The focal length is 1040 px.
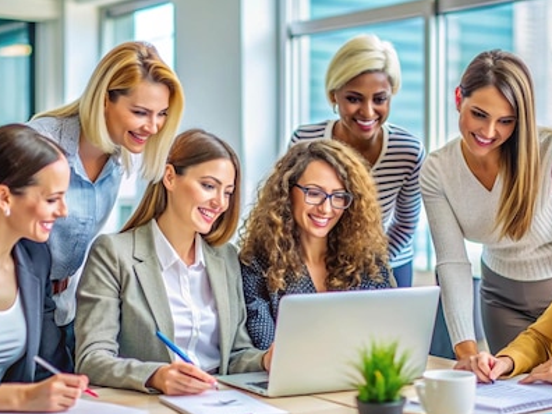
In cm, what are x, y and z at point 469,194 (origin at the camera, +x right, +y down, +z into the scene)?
(52, -3, 280)

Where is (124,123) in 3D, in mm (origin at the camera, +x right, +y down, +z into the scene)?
(-394, -218, 2716)

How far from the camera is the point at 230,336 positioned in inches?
94.4

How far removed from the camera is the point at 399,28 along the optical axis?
439 centimetres

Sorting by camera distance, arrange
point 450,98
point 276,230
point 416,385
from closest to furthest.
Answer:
point 416,385, point 276,230, point 450,98

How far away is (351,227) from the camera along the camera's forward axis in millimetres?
2599

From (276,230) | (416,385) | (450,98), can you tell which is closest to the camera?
(416,385)

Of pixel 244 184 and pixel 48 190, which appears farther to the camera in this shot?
pixel 244 184

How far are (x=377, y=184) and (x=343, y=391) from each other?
116 cm

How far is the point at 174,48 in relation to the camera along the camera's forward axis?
5.26 meters

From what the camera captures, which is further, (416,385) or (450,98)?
(450,98)

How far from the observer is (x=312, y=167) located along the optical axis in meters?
2.62

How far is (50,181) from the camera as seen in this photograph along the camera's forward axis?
2.14 metres

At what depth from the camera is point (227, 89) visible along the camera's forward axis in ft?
16.1

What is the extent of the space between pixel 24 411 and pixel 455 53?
2778 millimetres

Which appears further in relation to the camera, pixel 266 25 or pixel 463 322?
pixel 266 25

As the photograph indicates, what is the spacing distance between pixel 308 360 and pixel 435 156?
1.01 meters

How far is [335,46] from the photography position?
15.8 feet

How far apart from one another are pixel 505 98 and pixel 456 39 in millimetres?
1645

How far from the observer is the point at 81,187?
2.78 m

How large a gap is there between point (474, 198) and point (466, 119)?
9.8 inches

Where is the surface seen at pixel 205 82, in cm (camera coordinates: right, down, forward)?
(-34, -60, 505)

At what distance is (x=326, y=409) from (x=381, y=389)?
0.96 ft
